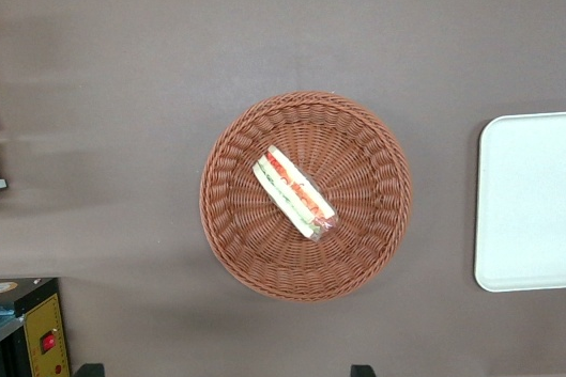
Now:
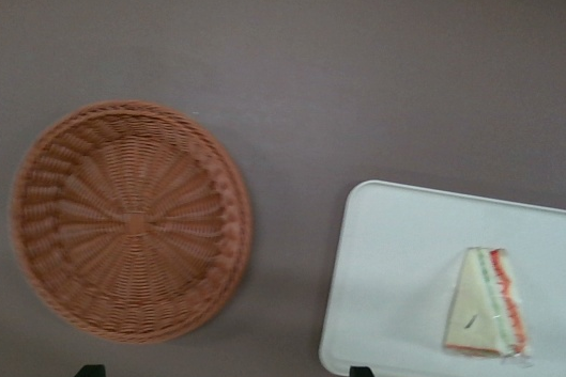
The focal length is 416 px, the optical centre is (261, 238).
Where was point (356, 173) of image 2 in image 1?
[482, 113]
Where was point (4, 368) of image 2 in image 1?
[204, 348]
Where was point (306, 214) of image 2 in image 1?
[444, 159]
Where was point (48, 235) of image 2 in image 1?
[229, 225]
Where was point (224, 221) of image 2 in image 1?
[377, 180]
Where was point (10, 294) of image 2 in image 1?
[198, 284]
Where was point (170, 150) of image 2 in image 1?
[320, 129]
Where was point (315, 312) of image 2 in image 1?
[464, 243]
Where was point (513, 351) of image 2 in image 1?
out of view
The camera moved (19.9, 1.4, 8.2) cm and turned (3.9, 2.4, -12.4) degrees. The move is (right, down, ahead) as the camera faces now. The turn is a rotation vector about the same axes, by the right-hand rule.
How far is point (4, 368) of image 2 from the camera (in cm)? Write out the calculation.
Match in image 1: (204, 348)
Lens distortion: small
With the camera's turn undone = (204, 348) rotated by (-3.9, -2.4, 12.4) degrees = (159, 362)
Parallax in x = 159 - 4 = 155 px
Pixels from centre = 159 - 261 = -102 px
Depth = (focal length * move right - pixels from centre * move ahead) / parallax = (416 * 19.9 - (-102) * 8.2) / 155 = (8278.4 - (-836.4)) / 155 = 9114.8 / 155 = 58.8 cm
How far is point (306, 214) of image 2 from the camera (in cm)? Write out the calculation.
Match in image 1: (444, 159)
Lens distortion: small
With the camera's turn undone = (444, 159) rotated by (-3.9, -2.4, 12.4) degrees = (432, 227)
Parallax in x = 432 - 306 = 126 px
Pixels from centre = 432 - 261 = 171 px
Depth = (focal length * move right - pixels from centre * move ahead) / parallax = (416 * 19.9 - 171 * 8.2) / 126 = (8278.4 - 1402.2) / 126 = 6876.2 / 126 = 54.6 cm
